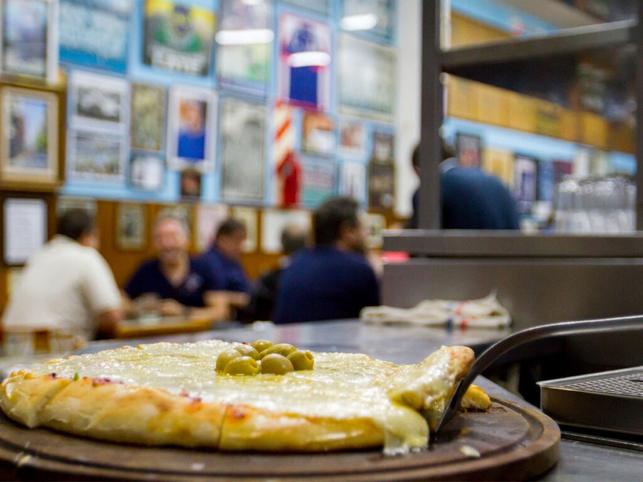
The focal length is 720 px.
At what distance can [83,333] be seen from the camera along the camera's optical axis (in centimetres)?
451

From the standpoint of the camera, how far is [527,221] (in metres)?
9.14

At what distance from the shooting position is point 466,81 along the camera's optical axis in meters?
2.95

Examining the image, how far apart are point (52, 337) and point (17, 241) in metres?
1.38

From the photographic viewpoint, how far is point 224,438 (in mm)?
774

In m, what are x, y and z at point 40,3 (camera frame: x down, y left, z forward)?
(-1.67, 1.97, 5.05)

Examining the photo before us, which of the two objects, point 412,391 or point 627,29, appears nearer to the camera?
point 412,391

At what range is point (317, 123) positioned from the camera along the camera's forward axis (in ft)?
24.8

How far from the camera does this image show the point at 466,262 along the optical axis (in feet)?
8.00

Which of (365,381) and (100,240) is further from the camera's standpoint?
(100,240)

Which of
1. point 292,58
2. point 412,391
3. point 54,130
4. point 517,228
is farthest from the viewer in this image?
point 292,58

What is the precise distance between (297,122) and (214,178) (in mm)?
1211

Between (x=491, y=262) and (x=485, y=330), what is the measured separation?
0.90ft

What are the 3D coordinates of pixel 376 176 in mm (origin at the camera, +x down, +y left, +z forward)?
(-739, -625, 8180)

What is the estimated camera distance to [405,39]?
8.49 m

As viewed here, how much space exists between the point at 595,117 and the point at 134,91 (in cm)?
379

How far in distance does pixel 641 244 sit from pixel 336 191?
5708 millimetres

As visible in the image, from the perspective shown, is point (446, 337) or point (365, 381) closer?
point (365, 381)

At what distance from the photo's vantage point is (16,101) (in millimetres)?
4703

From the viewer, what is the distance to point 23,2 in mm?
4980

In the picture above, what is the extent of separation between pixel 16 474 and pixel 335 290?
9.06 ft

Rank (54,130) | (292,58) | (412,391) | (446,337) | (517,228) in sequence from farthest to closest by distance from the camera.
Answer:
(292,58)
(54,130)
(517,228)
(446,337)
(412,391)

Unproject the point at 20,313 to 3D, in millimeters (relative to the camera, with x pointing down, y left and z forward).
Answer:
(435, 1807, 4316)
